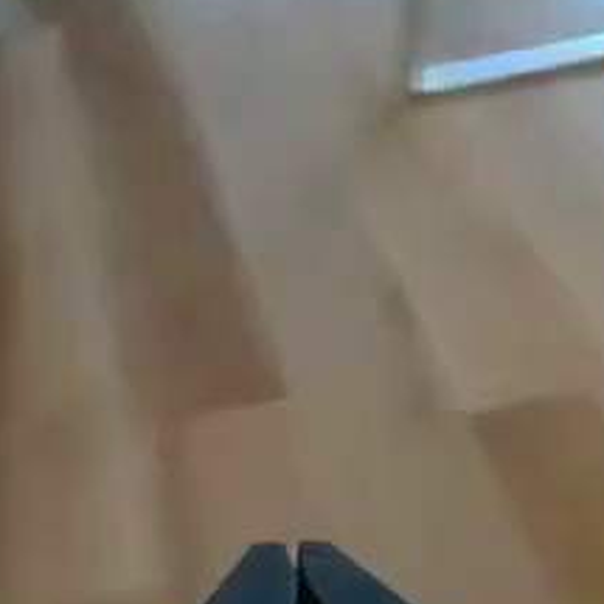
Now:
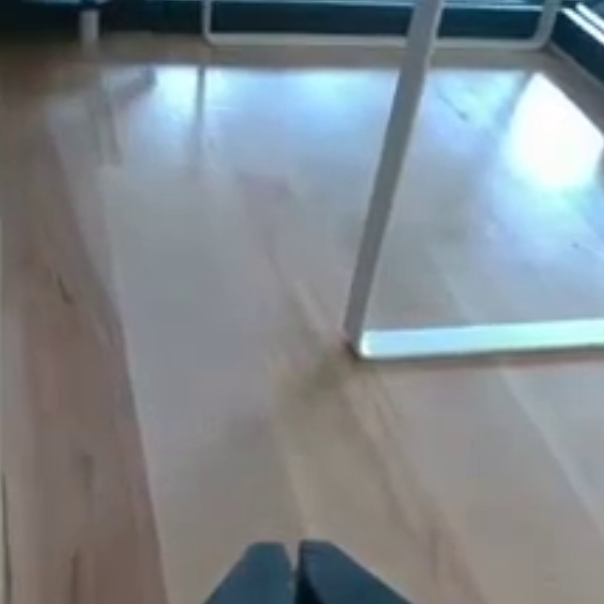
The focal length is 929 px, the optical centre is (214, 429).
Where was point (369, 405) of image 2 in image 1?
[434, 136]
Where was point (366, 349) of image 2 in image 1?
[425, 85]
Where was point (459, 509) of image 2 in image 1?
[529, 215]
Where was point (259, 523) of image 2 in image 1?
[340, 252]
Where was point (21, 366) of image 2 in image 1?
[100, 150]
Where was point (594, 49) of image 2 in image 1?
out of view
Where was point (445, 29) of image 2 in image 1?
out of view
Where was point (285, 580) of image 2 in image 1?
on the gripper
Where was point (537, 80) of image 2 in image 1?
out of view
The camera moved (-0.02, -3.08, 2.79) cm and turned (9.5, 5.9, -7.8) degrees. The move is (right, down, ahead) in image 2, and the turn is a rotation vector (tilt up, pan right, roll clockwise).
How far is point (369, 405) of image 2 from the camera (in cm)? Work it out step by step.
Same point in image 1: (434, 136)
Lens distortion: small
Without the rotation = (434, 136) rotated by (-9.5, -5.9, 7.8) degrees = (355, 326)
Disparity in y = 326 − 405 = -79 px
Pixels from centre = 326 − 429 = -103 px
Depth = (focal length × move down − pixels from centre × move ahead) ÷ disparity = (929 × (-3.08) − (-103) × 2.79) ÷ (-79) = (-2861.32 − (-287.37)) ÷ (-79) = -2573.95 ÷ (-79) = 32.6 cm
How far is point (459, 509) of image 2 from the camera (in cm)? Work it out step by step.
Same point in image 1: (529, 215)
Lens distortion: small
Without the rotation = (529, 215) rotated by (-9.5, -5.9, 7.8) degrees = (435, 412)
Disparity in y = 412 − 509 = -97 px
Pixels from centre = 412 − 429 = -17 px
Depth = (focal length × move down − pixels from centre × move ahead) ÷ disparity = (929 × (-3.08) − (-17) × 2.79) ÷ (-97) = (-2861.32 − (-47.43)) ÷ (-97) = -2813.89 ÷ (-97) = 29.0 cm
